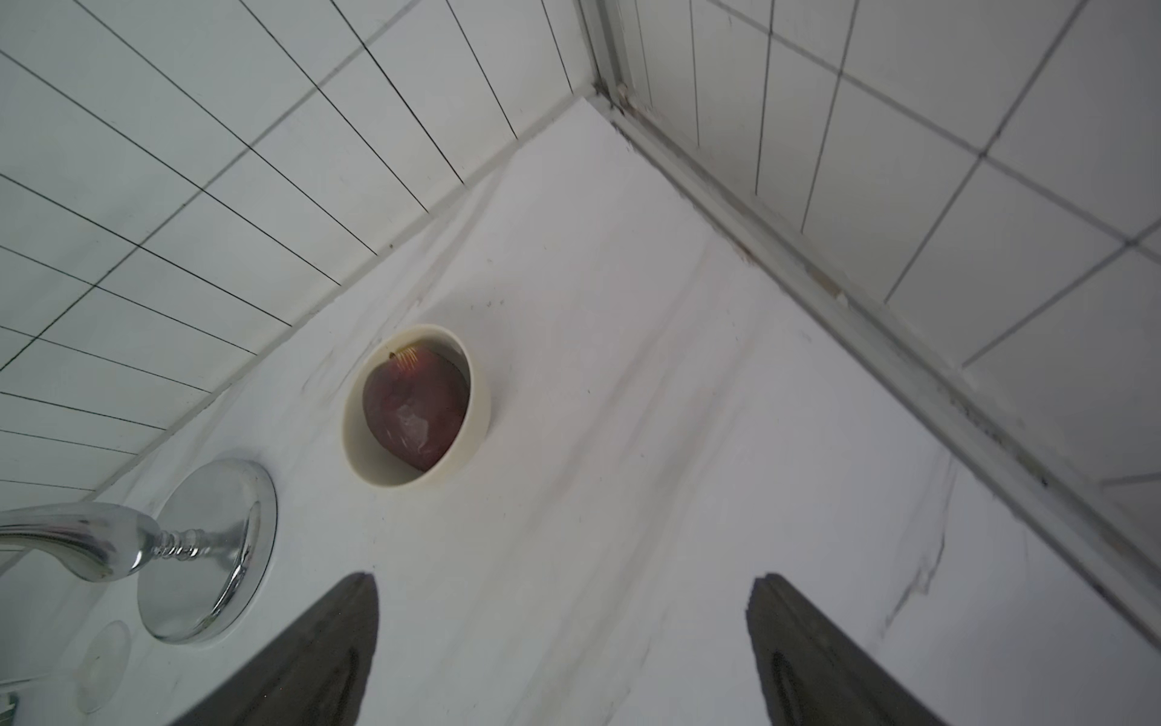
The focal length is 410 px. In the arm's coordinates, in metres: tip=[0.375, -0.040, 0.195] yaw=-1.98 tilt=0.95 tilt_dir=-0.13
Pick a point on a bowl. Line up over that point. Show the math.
Bowl: pixel (377, 464)
Going straight down, the gripper lands at: (669, 579)
Offset right in the picture: about -0.190 m
Offset up in the picture: about 0.066 m
Picture right, in the arm's axes = (cos(yaw), sin(yaw)) = (cos(-1.98), sin(-1.98)) = (-0.398, -0.917)
Picture up, in the arm's axes = (-sin(yaw), cos(yaw)) = (0.917, -0.398)
Move = offset right * picture right + offset up * picture up = -0.190 * (-0.398, -0.917) + 0.066 * (0.917, -0.398) = (0.136, 0.148) m
Target = tip + move = (0.375, -0.040) + (0.136, 0.148) = (0.511, 0.108) m
Length of the move = sqrt(0.136^2 + 0.148^2) = 0.201 m
Lined up before moving (within 0.02 m)? 0.201 >= 0.02, so no
